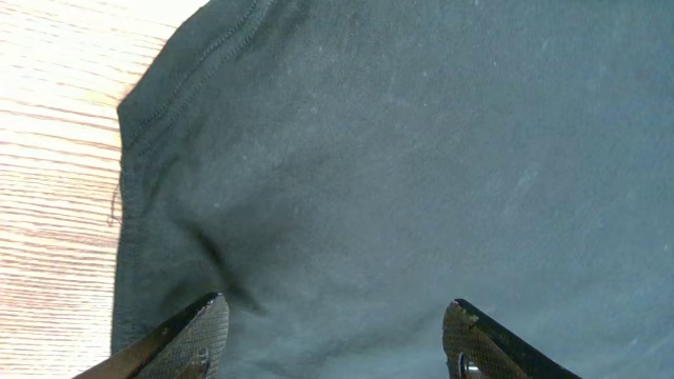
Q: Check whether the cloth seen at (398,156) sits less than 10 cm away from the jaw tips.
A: No
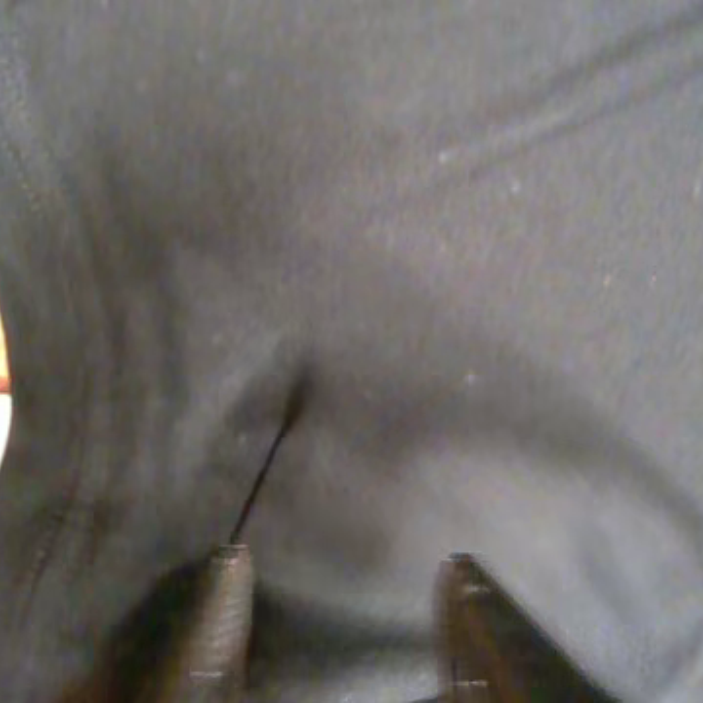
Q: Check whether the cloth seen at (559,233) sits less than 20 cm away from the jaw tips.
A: Yes
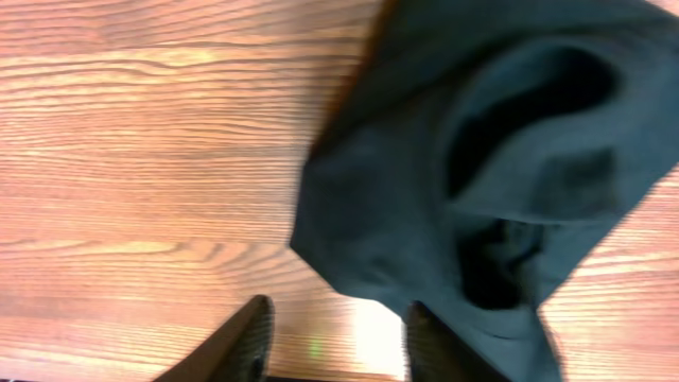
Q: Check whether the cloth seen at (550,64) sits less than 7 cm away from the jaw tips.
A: No
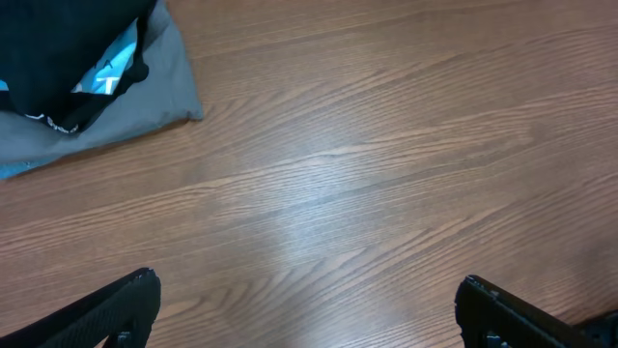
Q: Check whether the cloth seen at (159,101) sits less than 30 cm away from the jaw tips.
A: No
